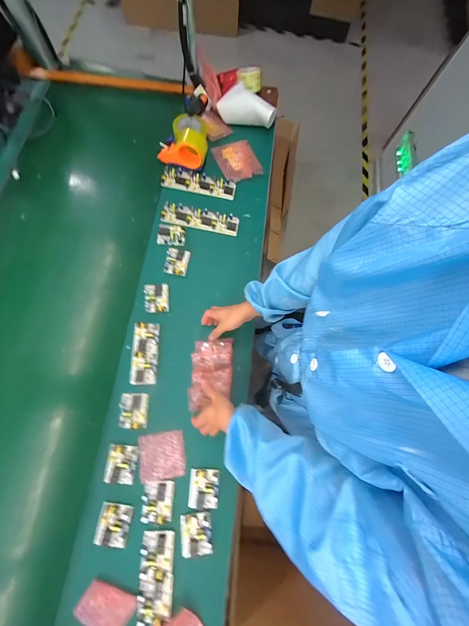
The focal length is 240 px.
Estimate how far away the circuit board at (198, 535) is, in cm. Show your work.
Opposite edges: (196, 512), (196, 557)
Real span ≈ 10.3 cm
Span in the image = 557 − 512 = 45 px
Depth = focal length × real span ÷ span in the image = 240 × 10.3 ÷ 45 = 54.9 cm
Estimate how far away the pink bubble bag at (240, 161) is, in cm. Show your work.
Opposite edges: (219, 167), (255, 154)
Real span ≈ 13.3 cm
Span in the image = √((255 − 219)² + (167 − 154)²) = 38 px
Depth = focal length × real span ÷ span in the image = 240 × 13.3 ÷ 38 = 84.0 cm
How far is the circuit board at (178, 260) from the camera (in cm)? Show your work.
Opposite edges: (179, 249), (174, 275)
Real span ≈ 8.1 cm
Span in the image = √((179 − 174)² + (275 − 249)²) = 26 px
Depth = focal length × real span ÷ span in the image = 240 × 8.1 ÷ 26 = 74.8 cm
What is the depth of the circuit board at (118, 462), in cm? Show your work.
Opposite edges: (120, 444), (120, 485)
Real span ≈ 9.7 cm
Span in the image = 485 − 444 = 41 px
Depth = focal length × real span ÷ span in the image = 240 × 9.7 ÷ 41 = 56.8 cm
